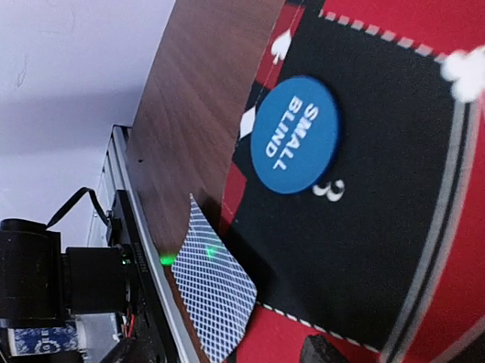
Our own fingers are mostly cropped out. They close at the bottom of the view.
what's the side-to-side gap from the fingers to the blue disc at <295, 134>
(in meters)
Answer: That's 0.030 m right.
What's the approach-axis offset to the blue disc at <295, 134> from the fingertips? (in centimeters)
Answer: 5.7 cm ahead.
